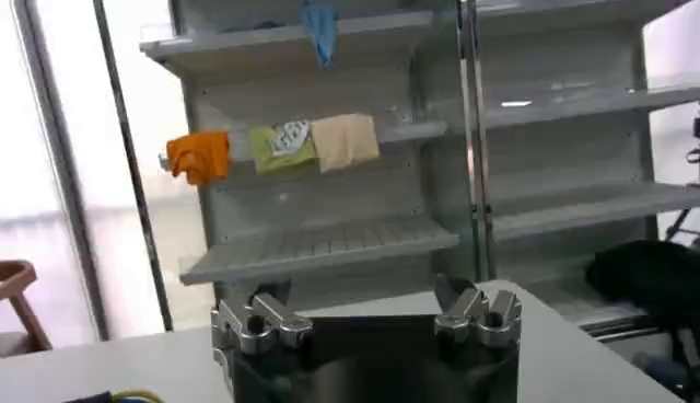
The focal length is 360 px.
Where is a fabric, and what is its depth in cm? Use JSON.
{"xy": [343, 135], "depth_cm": 111.6}
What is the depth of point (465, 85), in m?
1.004
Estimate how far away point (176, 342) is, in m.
0.577
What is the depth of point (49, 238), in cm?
174.3
